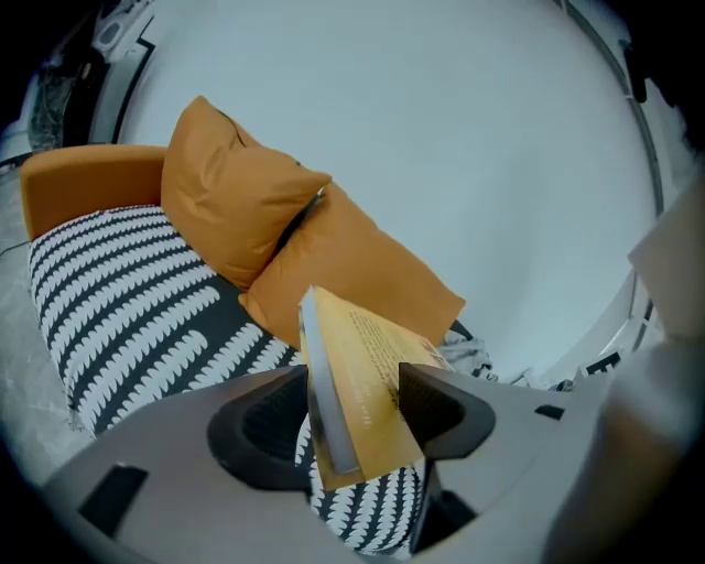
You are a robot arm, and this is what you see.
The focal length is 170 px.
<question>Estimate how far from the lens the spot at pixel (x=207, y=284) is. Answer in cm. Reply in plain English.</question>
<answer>The distance from the camera to the spot at pixel (x=207, y=284) is 32.0 centimeters.</answer>
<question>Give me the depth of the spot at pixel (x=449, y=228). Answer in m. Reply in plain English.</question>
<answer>In camera coordinates, the spot at pixel (x=449, y=228) has a depth of 0.465 meters.</answer>
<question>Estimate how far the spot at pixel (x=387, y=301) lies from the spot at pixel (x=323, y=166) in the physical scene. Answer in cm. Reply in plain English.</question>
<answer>Taking depth into account, the spot at pixel (x=323, y=166) and the spot at pixel (x=387, y=301) are 43.6 centimeters apart.</answer>
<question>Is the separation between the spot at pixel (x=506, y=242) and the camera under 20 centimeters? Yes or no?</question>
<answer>No</answer>
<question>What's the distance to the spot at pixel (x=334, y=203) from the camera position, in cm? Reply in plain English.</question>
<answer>The camera is separated from the spot at pixel (x=334, y=203) by 34.9 centimeters.</answer>
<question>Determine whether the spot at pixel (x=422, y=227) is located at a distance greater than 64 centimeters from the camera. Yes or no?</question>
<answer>No</answer>
